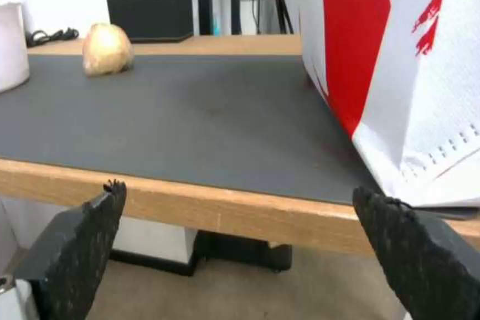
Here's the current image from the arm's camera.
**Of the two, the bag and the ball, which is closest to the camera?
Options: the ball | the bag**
the bag

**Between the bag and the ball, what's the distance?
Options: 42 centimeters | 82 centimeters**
42 centimeters

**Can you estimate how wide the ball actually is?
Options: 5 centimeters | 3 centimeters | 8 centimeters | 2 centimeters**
8 centimeters

